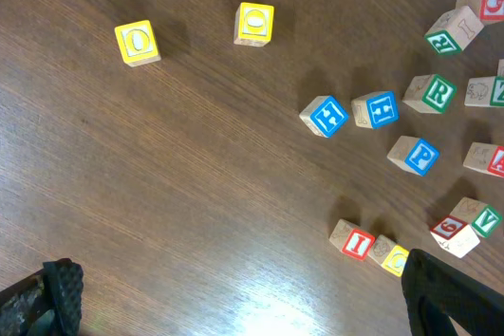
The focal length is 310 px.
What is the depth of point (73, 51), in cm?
28.5
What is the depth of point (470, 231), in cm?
34.7
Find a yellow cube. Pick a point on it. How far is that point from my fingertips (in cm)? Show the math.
Where the fingertips would meet: at (229, 274), depth: about 9.5 cm
Yellow cube: at (254, 13), depth: about 27.1 cm
Ahead = object depth - fingertip depth = 27.1 - 9.5 = 17.6 cm
Right of the fingertips: about 2.0 cm
Down from the fingertips: about -16.8 cm
Total distance = sqrt(ahead^2 + right^2 + down^2) = sqrt(17.6^2 + 2.0^2 + (-16.8)^2) = 24.4 cm
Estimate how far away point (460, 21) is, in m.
0.298
